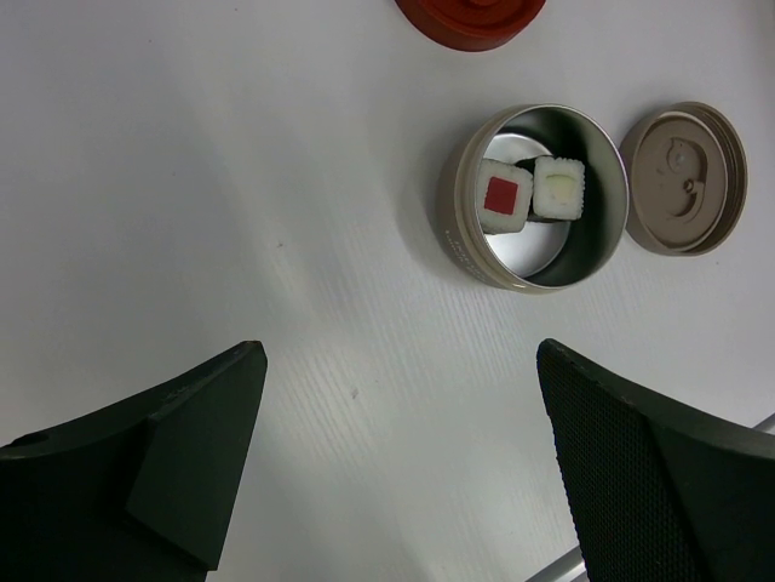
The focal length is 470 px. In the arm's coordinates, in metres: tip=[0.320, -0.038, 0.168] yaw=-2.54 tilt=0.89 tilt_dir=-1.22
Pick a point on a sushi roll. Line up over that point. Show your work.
Sushi roll: pixel (504, 187)
Where the gripper would land: (327, 318)
Gap right in the picture ≈ 0.106 m
Gap up in the picture ≈ 0.081 m
Picture right, in the arm's axes = (cos(yaw), sin(yaw)) = (cos(-2.54), sin(-2.54)) = (-0.824, -0.566)
Picture up, in the arm's axes = (-sin(yaw), cos(yaw)) = (0.566, -0.824)
Move = gap right × picture right + gap up × picture up = 0.106 × (-0.824, -0.566) + 0.081 × (0.566, -0.824) = (-0.041, -0.127) m
Goal = tip + move = (0.320, -0.038) + (-0.041, -0.127) = (0.279, -0.165) m
Length of the move = √((-0.041)² + (-0.127)²) = 0.133 m
Lined up before the move (within 0.02 m)? 0.133 ≥ 0.02, so no
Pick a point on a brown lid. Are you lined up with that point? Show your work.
Brown lid: pixel (684, 157)
Where the gripper would land: (327, 318)
Gap right in the picture ≈ 0.281 m
Gap up in the picture ≈ 0.120 m
Picture right, in the arm's axes = (cos(yaw), sin(yaw)) = (cos(-2.54), sin(-2.54)) = (-0.824, -0.566)
Picture up, in the arm's axes = (-sin(yaw), cos(yaw)) = (0.566, -0.824)
Move = gap right × picture right + gap up × picture up = 0.281 × (-0.824, -0.566) + 0.120 × (0.566, -0.824) = (-0.164, -0.258) m
Goal = tip + move = (0.320, -0.038) + (-0.164, -0.258) = (0.156, -0.296) m
Length of the move = √((-0.164)² + (-0.258)²) = 0.306 m
Lined up (within 0.02 m)? 0.306 ≥ 0.02, so no
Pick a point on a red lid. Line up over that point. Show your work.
Red lid: pixel (464, 24)
Where the gripper would land: (327, 318)
Gap right in the picture ≈ 0.084 m
Gap up in the picture ≈ 0.185 m
Picture right, in the arm's axes = (cos(yaw), sin(yaw)) = (cos(-2.54), sin(-2.54)) = (-0.824, -0.566)
Picture up, in the arm's axes = (-sin(yaw), cos(yaw)) = (0.566, -0.824)
Move = gap right × picture right + gap up × picture up = 0.084 × (-0.824, -0.566) + 0.185 × (0.566, -0.824) = (0.035, -0.200) m
Goal = tip + move = (0.320, -0.038) + (0.035, -0.200) = (0.355, -0.238) m
Length of the move = √(0.035² + (-0.200)²) = 0.203 m
Lined up before the move (within 0.02 m)? 0.203 ≥ 0.02, so no
